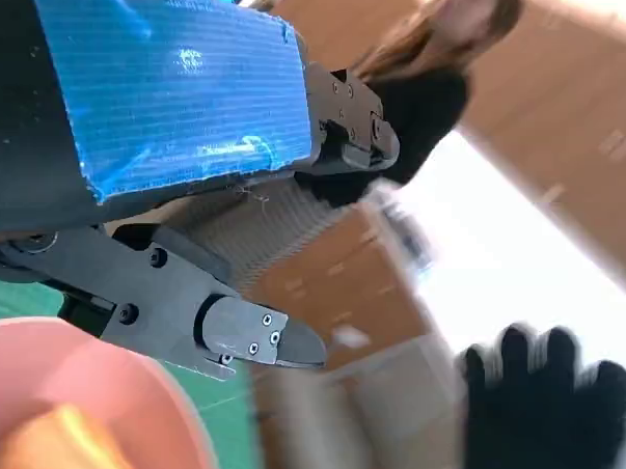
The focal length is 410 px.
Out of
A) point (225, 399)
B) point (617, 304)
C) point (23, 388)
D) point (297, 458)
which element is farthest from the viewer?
point (617, 304)

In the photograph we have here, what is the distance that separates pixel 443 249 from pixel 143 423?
1887 mm

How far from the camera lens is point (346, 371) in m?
1.60

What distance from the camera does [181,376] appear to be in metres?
0.46

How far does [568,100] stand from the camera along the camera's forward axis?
2.06 meters

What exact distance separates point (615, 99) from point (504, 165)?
23.17 inches

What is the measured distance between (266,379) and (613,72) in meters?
2.22

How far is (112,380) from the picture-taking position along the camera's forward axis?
282 mm

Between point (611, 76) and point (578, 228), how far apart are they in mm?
879

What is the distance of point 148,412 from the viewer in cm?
29.3

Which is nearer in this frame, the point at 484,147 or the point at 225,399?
the point at 225,399

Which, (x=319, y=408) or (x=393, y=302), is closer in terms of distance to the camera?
(x=319, y=408)

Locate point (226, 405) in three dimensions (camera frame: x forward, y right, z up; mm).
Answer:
(495, -105, -209)

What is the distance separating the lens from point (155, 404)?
0.962 ft

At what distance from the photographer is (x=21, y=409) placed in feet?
0.83

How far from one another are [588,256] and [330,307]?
3.781 feet

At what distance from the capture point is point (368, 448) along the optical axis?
4.649 feet

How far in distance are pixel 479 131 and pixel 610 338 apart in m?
1.21

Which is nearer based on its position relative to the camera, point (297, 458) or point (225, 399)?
point (225, 399)

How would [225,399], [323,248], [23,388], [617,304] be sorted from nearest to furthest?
[23,388] < [225,399] < [617,304] < [323,248]

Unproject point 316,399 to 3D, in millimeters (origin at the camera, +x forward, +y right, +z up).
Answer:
(1350, 10, -552)

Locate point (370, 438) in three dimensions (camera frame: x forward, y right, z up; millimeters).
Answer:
(1431, 203, -725)

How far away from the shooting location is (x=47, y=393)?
26.3 cm
